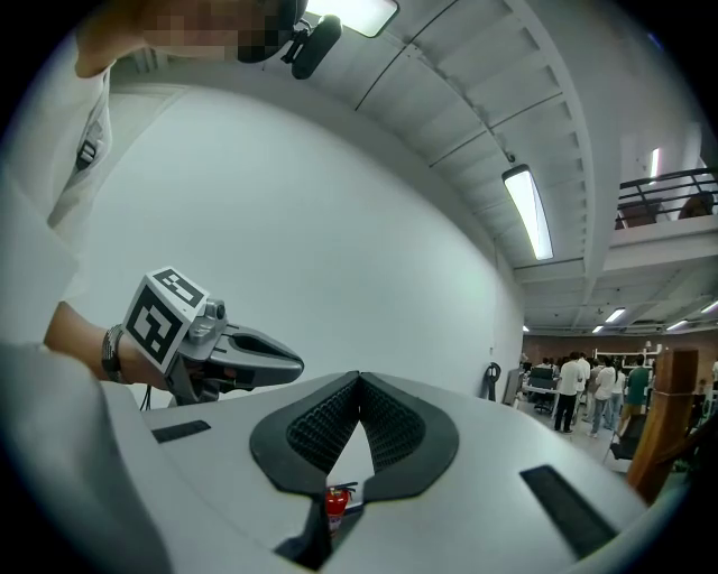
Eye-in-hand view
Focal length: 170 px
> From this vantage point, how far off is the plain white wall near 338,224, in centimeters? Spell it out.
Seventy centimetres.
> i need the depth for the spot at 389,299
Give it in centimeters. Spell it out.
Eighty-one centimetres.
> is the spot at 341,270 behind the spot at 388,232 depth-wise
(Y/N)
N.
